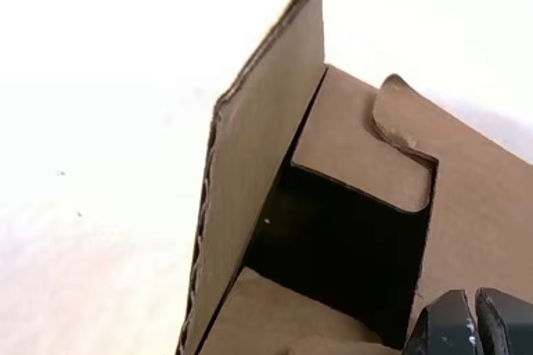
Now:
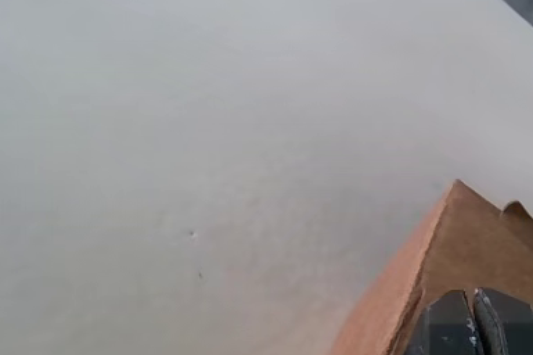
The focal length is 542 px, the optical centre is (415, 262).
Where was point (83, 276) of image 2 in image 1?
out of view
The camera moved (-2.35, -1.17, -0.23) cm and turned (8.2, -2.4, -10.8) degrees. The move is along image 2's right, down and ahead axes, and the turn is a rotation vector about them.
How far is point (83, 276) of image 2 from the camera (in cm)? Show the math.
Same point in image 1: out of view, so can't triangulate
Depth by eye ~ 13.6 cm
